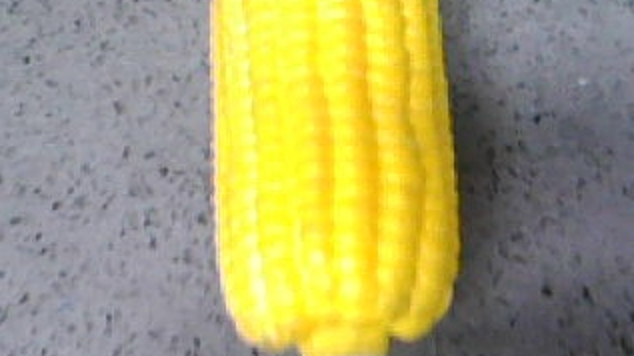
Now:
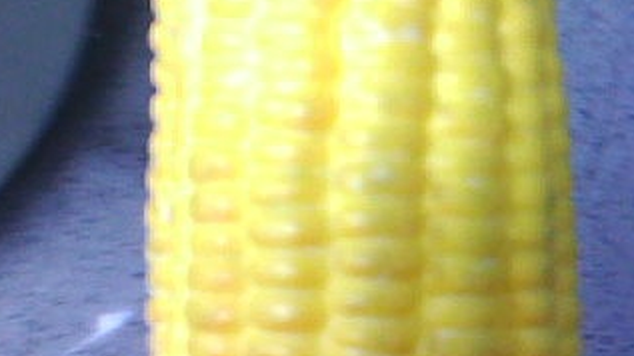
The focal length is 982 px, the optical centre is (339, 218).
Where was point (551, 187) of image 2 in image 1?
moved
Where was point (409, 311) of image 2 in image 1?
moved
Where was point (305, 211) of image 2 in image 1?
moved
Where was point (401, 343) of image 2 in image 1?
moved
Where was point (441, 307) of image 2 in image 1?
moved
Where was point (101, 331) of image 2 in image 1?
out of view
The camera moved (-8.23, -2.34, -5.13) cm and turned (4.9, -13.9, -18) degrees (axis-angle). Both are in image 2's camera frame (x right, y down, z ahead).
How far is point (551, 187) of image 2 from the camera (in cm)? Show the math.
Match in image 1: it moved, so can't triangulate
Estimated depth ≈ 9.9 cm
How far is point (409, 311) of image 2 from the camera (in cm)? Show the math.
Match in image 1: it moved, so can't triangulate
Estimated depth ≈ 9.0 cm
